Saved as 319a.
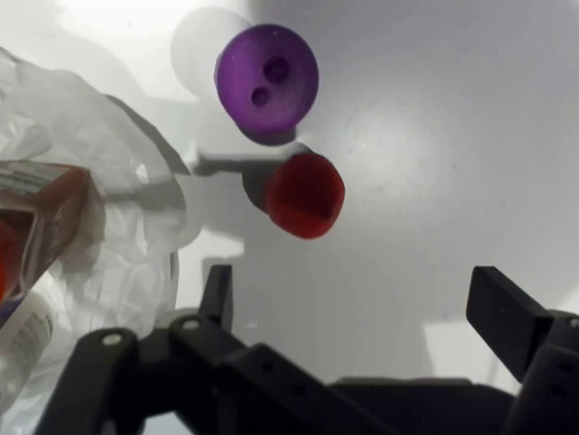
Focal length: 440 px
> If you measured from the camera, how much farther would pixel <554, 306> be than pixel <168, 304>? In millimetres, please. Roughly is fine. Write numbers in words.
Sixty-nine millimetres
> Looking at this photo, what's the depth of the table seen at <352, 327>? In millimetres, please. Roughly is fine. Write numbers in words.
Three hundred seven millimetres
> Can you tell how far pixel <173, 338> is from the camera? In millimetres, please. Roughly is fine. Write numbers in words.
One hundred nine millimetres
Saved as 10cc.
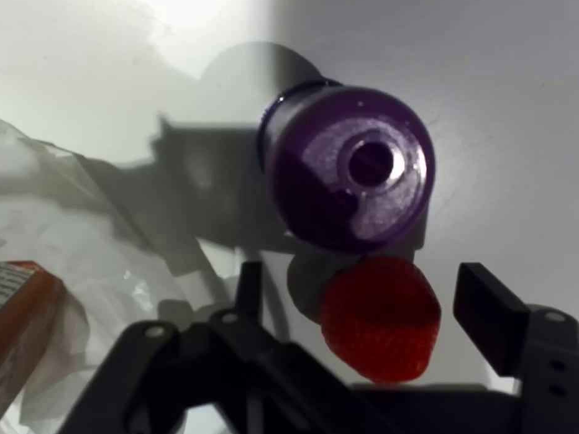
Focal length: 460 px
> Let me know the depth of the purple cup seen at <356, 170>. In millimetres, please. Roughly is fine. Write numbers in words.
One hundred seventeen millimetres
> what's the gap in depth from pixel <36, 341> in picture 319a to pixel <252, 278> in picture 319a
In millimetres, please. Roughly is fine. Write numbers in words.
Forty-seven millimetres
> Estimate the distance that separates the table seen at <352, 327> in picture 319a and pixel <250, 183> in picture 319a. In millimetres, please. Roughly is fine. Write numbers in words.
One hundred twenty-four millimetres
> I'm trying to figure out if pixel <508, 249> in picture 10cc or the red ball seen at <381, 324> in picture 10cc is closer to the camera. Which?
The red ball seen at <381, 324> in picture 10cc
